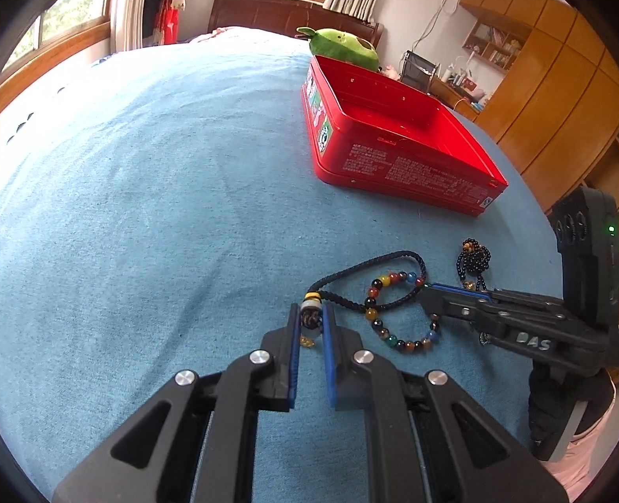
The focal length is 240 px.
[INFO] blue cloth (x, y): (152, 192)
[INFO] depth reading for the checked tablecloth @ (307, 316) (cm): No checked tablecloth in view
